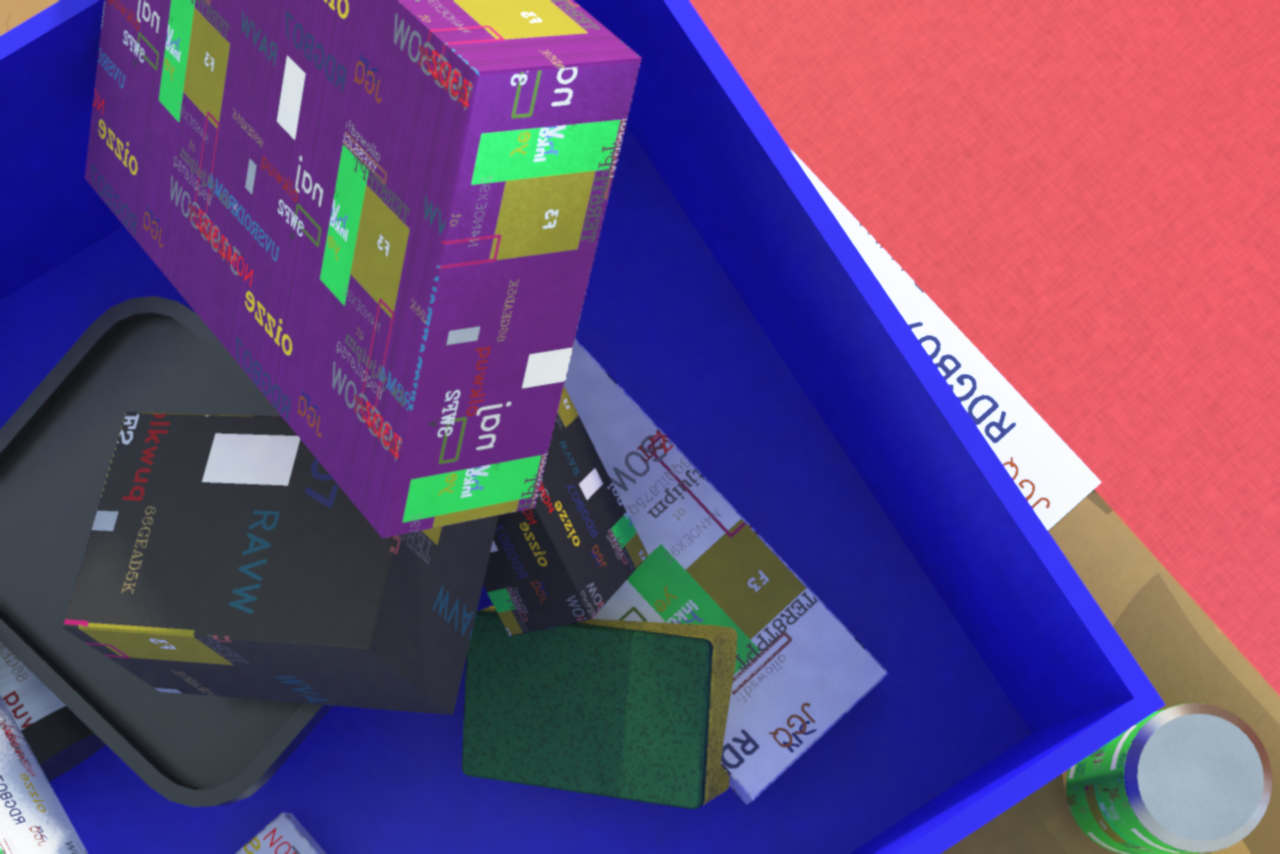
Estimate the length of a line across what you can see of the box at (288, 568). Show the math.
Actual span ~ 13.8 cm
Edge pixels: (93, 524), (476, 612)
Span in pixels = sqrt((476 - 93)**2 + (612 - 524)**2) = 393 px
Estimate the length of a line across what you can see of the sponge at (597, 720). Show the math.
Actual span ~ 6.8 cm
Edge pixels: (591, 794), (606, 620)
Span in pixels = sqrt((606 - 591)**2 + (794 - 620)**2) = 175 px
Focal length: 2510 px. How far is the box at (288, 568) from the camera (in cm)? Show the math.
Distance from the camera = focal length * actual span / span in pixels = 2510 * 13.8 / 393 = 88.1 cm
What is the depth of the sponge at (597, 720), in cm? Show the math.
Distance from the camera = focal length * actual span / span in pixels = 2510 * 6.8 / 175 = 97.5 cm
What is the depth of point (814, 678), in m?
0.967
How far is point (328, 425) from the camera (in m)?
0.772
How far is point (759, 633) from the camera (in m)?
0.970
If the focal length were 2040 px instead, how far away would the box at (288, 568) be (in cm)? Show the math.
Distance from the camera = focal length * actual span / span in pixels = 2040 * 13.8 / 393 = 71.6 cm
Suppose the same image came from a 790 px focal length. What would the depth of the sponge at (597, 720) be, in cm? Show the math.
Distance from the camera = focal length * actual span / span in pixels = 790 * 6.8 / 175 = 30.7 cm
